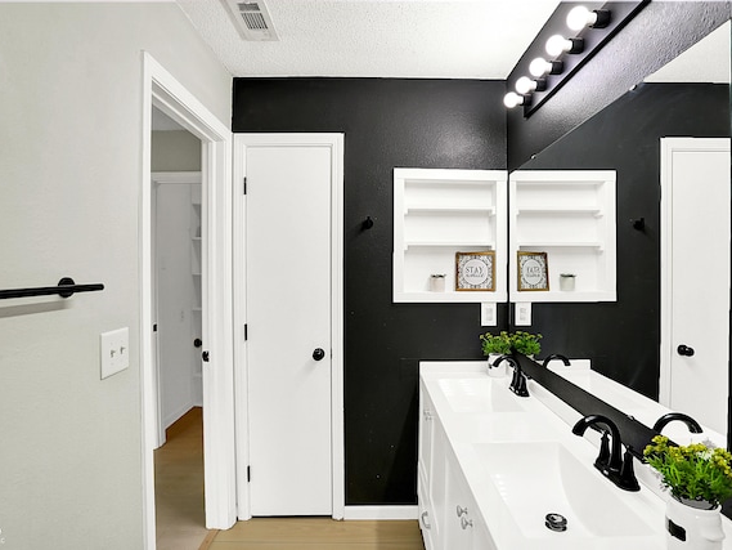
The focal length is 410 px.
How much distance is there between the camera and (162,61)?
1.58 m

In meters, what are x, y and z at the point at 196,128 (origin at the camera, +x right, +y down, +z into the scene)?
(-0.82, -0.71, 2.01)

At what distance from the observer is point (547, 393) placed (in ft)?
5.97

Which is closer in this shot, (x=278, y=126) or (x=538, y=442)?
(x=538, y=442)

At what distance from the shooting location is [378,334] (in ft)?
7.88

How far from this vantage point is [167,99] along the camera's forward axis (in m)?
1.67

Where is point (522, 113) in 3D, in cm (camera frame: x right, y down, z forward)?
(83, -85, 214)

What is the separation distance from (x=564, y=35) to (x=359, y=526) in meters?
2.65

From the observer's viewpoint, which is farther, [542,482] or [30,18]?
[542,482]

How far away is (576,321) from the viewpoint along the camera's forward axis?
163 cm

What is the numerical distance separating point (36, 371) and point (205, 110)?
1.41 m

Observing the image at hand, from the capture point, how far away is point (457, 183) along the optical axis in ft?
7.87

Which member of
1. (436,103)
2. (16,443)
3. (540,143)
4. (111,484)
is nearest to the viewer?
(16,443)

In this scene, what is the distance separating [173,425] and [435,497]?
2.84m

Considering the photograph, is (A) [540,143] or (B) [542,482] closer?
(B) [542,482]

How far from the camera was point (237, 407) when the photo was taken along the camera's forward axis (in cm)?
238

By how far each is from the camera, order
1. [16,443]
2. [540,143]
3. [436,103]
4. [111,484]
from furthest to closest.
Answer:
[436,103] → [540,143] → [111,484] → [16,443]

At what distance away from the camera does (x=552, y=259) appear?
1927 mm

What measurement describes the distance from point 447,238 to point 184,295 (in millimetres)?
2621

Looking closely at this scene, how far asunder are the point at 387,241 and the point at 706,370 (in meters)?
1.63

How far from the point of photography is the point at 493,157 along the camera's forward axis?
2383 millimetres

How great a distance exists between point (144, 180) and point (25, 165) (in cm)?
49

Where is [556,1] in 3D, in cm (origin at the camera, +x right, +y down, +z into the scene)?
(79, -113, 167)
